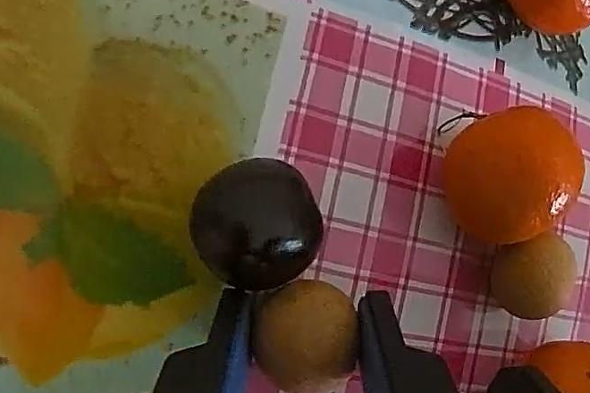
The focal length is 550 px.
Coming at the dark fruit at (256, 223) from the side opposite the bright orange mandarin at (584, 372): is that the right or left in the camera image?
Answer:
left
Is a rightward move in the image the correct choice for getting from the small brown round fruit at (306, 328) to the bright orange mandarin at (584, 372)?
Answer:
yes
Were the photo printed and hung upside down on a wall, which of the bright orange mandarin at (584, 372) or the dark fruit at (256, 223) would be seen nearer the ceiling?
Answer:
the bright orange mandarin
